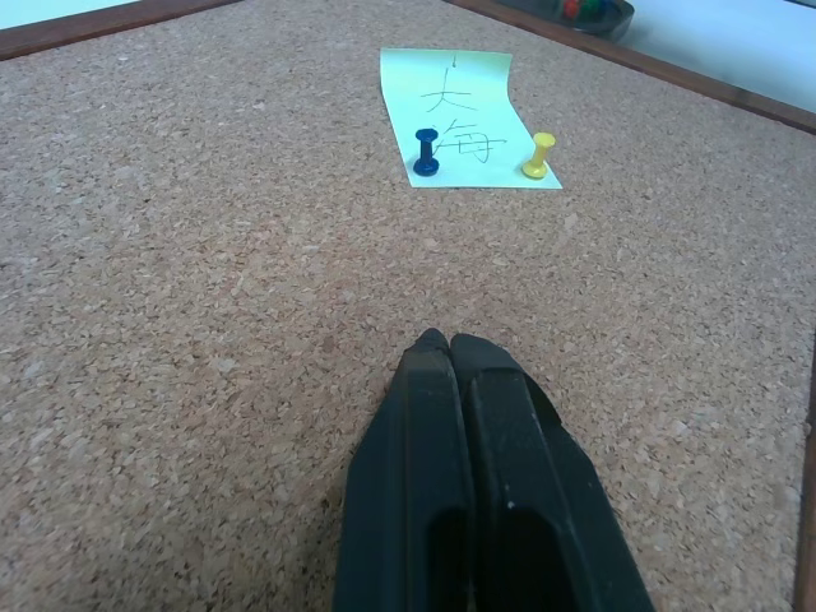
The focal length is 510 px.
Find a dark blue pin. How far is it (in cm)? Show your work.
Position in the image: (426, 149)
Endpoints: (425, 129), (425, 175)
Apparent size = 175 - 129 = 46 px
True size ≈ 1.4 cm
Distance = focal length · true size / apparent size = 510 · 1.4 / 46 = 15.5 cm
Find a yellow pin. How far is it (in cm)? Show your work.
Position in the image: (541, 154)
Endpoints: (530, 177), (549, 132)
Apparent size = √((549 - 530)² + (177 - 132)²) = 49 px
True size ≈ 1.5 cm
Distance = focal length · true size / apparent size = 510 · 1.5 / 49 = 15.6 cm
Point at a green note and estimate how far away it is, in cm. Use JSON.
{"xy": [462, 115], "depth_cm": 18.7}
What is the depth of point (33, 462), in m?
0.086
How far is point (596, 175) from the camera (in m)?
0.172
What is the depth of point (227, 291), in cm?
11.6
